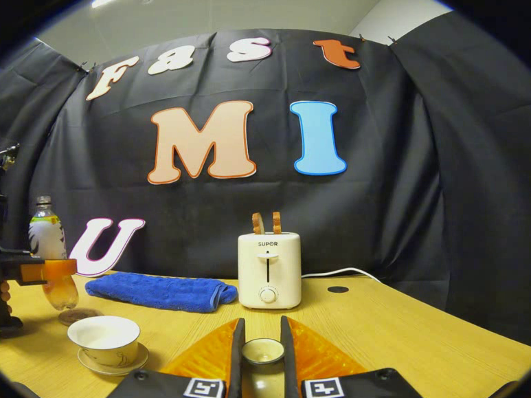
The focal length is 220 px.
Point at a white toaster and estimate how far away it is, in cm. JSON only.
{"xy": [269, 251], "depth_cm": 43.0}
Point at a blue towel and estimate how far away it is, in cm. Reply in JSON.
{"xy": [181, 294], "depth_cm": 45.5}
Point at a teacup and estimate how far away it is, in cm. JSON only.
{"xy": [104, 335], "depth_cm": 20.8}
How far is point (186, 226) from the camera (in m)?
0.76
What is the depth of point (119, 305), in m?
0.40
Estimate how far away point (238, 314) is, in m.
0.42
